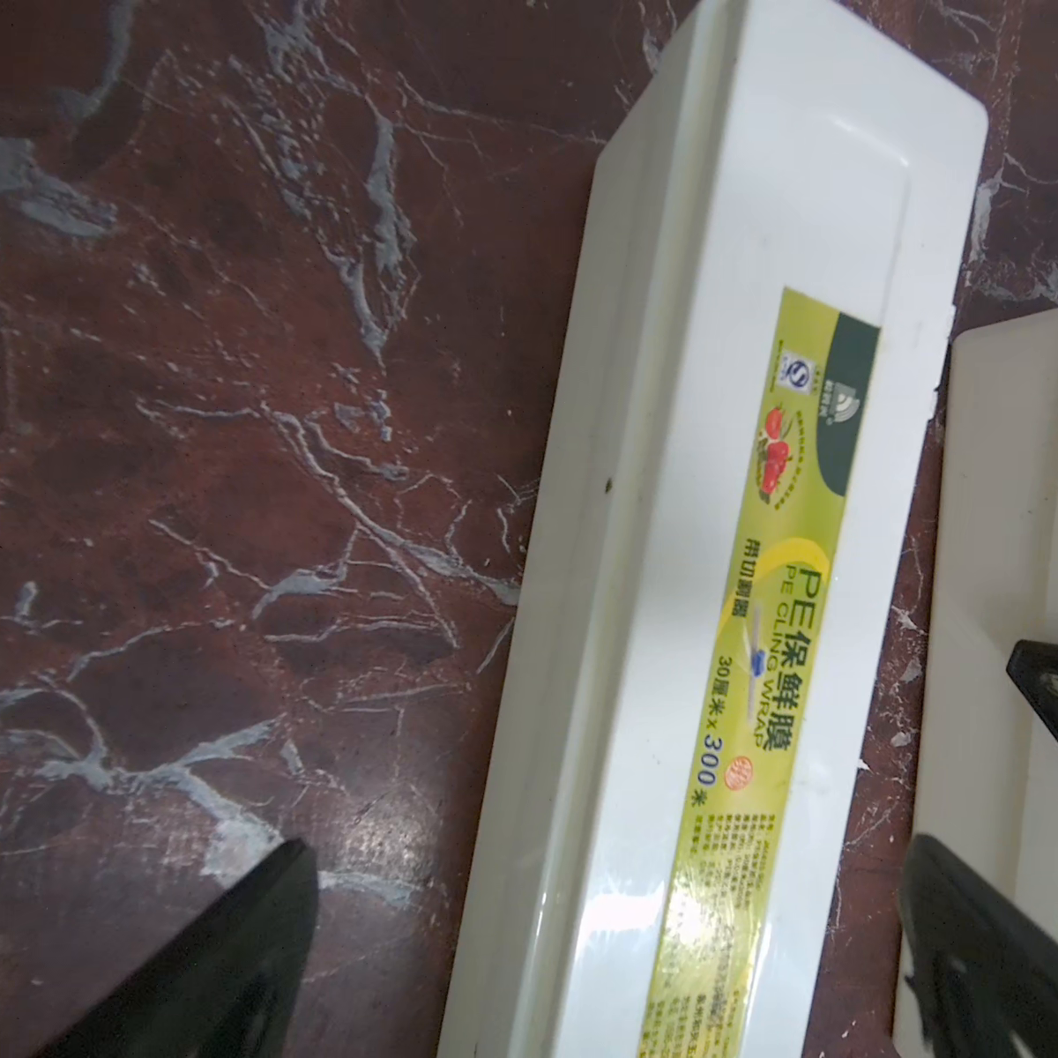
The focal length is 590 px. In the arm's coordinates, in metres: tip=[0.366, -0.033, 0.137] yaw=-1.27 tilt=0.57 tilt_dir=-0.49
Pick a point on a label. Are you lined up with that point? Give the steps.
Label: pixel (815, 376)
Going straight down, the gripper lands at: (461, 658)
Error right in the picture ≈ 0.064 m
Error up in the picture ≈ 0.079 m
Picture right, in the arm's axes = (cos(yaw), sin(yaw)) = (cos(-1.27), sin(-1.27)) = (0.296, -0.955)
Picture up, in the arm's axes = (-sin(yaw), cos(yaw)) = (0.955, 0.296)
Move = error right × picture right + error up × picture up = 0.064 × (0.296, -0.955) + 0.079 × (0.955, 0.296) = (0.094, -0.038) m
Target = tip + move = (0.366, -0.033) + (0.094, -0.038) = (0.460, -0.071) m
Distance to move = √(0.094² + (-0.038)²) = 0.101 m
Lined up (within 0.02 m)? 0.101 ≥ 0.02, so no
